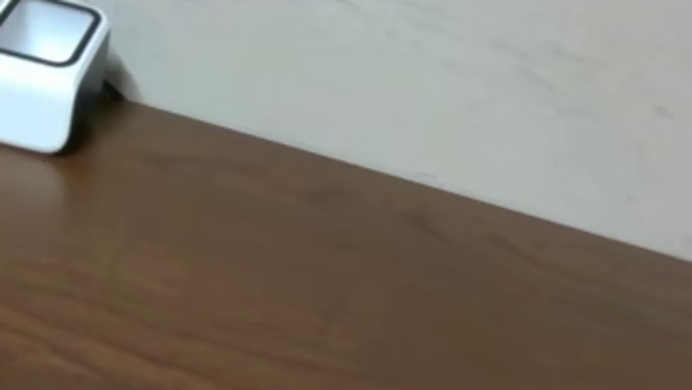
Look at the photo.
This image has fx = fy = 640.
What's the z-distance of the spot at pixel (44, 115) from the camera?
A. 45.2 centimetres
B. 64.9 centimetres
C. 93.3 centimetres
A

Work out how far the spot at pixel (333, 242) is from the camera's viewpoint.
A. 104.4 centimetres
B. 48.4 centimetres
B

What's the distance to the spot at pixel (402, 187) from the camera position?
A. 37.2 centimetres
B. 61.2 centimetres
B

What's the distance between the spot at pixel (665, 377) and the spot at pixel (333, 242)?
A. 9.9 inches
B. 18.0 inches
A

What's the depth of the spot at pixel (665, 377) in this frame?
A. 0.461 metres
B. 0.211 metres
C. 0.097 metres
A

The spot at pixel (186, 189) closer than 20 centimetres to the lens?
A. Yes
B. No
B

